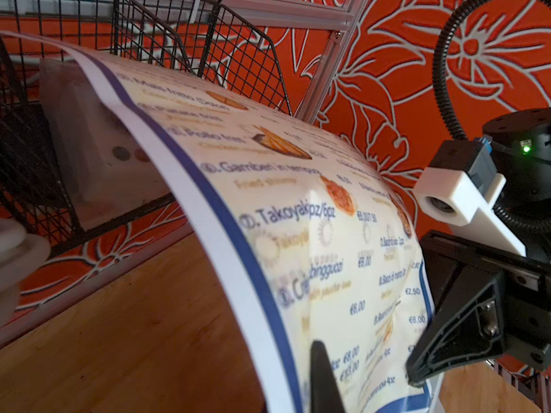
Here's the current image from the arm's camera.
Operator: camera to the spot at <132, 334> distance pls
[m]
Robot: 0.477
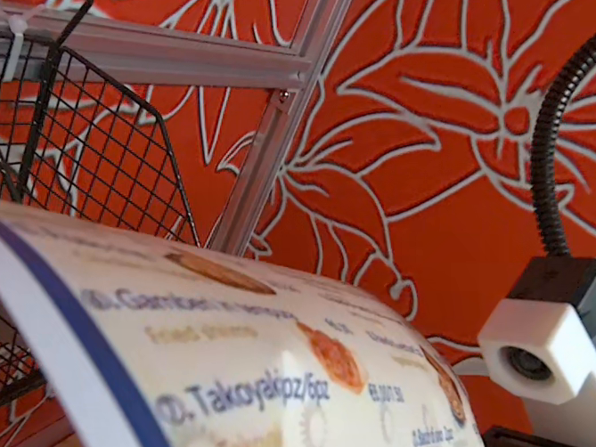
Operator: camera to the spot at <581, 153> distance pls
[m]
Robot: 0.626
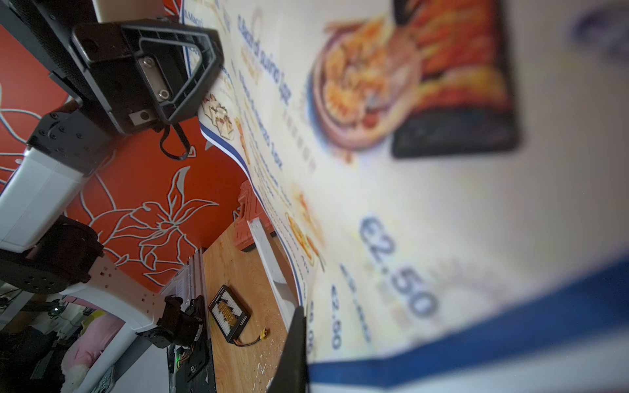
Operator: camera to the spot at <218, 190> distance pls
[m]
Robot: 0.807
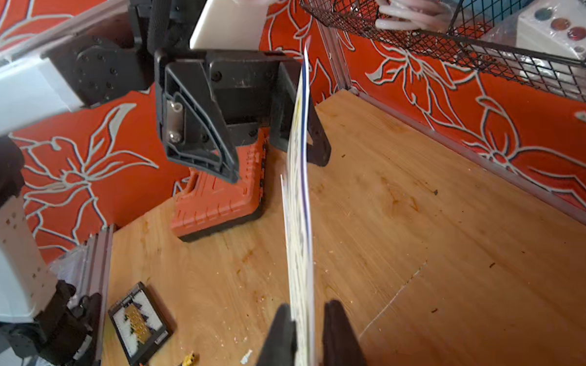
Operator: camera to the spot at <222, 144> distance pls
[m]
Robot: 0.209
